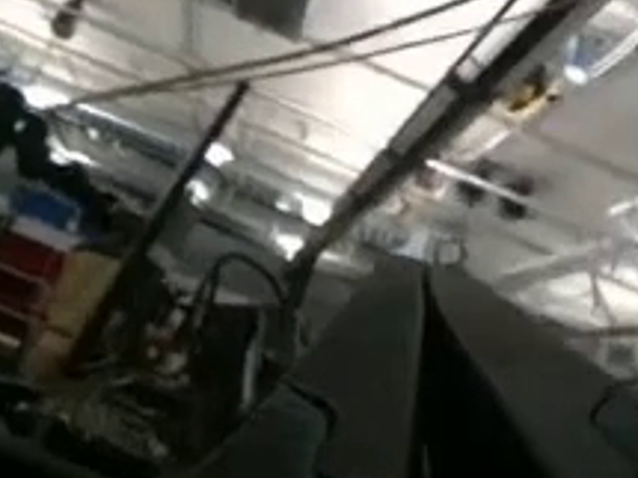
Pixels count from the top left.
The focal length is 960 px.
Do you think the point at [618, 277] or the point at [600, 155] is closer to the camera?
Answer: The point at [600, 155].
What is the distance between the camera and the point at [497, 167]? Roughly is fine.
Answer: 4.8 m.
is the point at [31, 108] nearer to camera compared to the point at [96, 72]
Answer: Yes.
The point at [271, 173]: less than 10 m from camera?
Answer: Yes.
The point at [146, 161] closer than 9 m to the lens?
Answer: Yes.
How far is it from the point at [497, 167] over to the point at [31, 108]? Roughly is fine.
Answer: 3.7 m.
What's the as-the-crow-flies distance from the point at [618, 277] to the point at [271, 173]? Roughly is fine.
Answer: 1.8 m.
